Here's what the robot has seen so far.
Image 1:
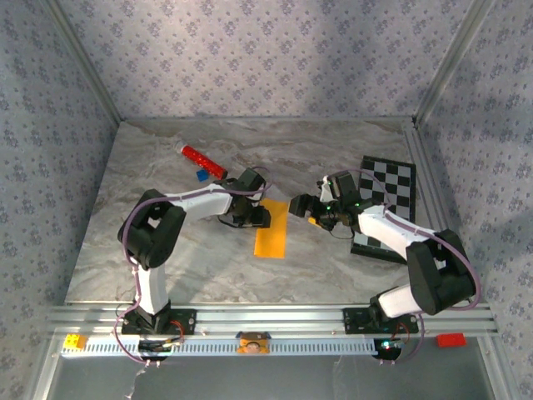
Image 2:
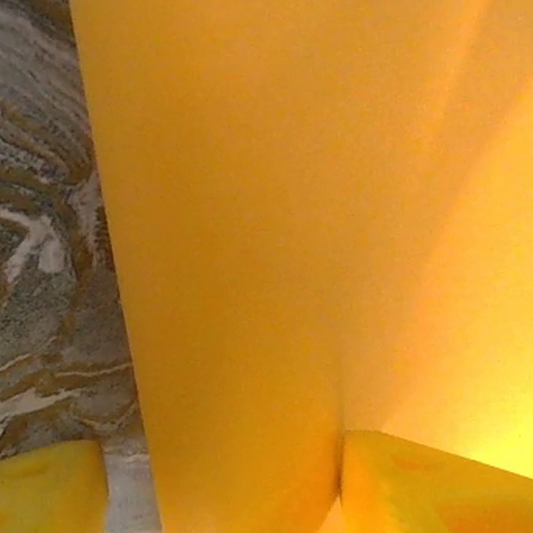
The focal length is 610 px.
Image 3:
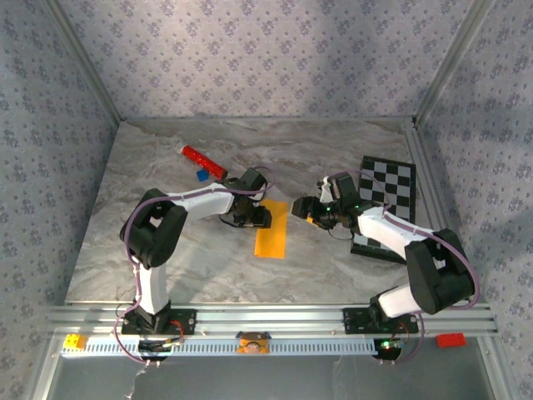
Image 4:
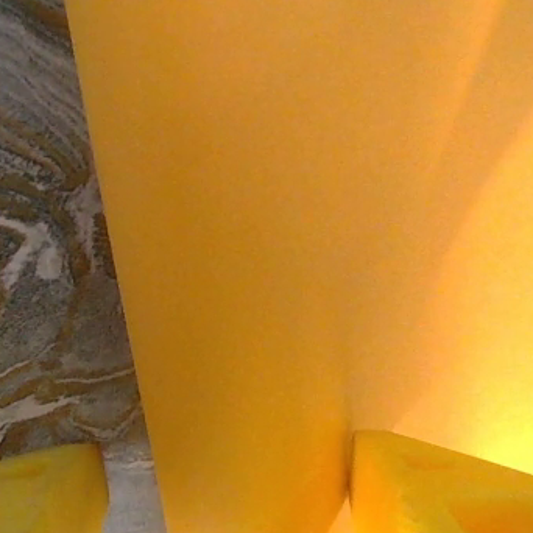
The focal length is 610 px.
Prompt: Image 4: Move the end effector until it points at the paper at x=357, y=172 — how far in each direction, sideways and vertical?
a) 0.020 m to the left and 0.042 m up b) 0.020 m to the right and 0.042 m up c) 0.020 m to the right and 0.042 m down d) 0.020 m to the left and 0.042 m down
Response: b

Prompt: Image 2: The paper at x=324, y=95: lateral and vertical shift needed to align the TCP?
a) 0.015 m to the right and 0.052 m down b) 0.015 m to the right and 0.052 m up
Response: b

